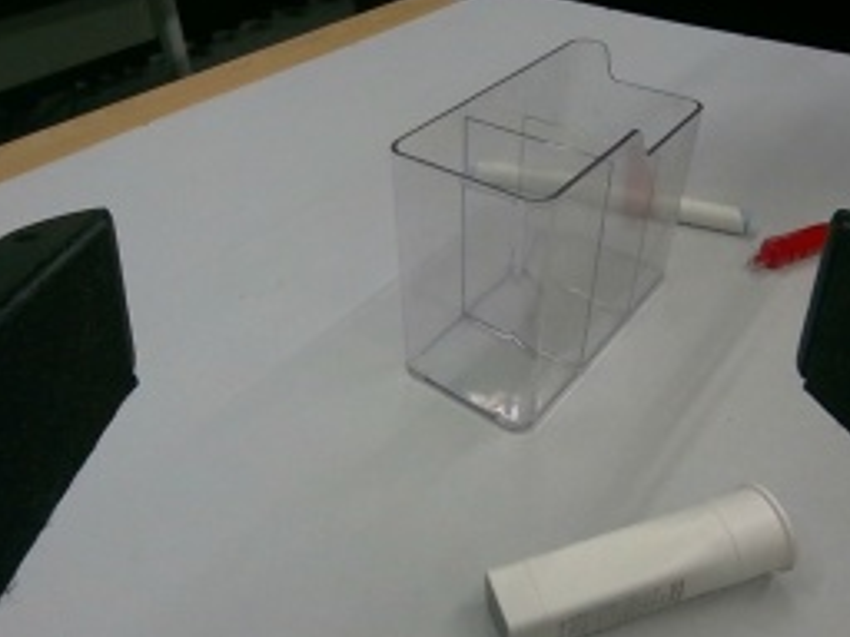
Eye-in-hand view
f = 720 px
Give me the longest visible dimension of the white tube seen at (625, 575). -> ~0.089 metres
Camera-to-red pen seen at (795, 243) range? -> ~0.343 metres
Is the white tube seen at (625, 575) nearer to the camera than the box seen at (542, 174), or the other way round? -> The white tube
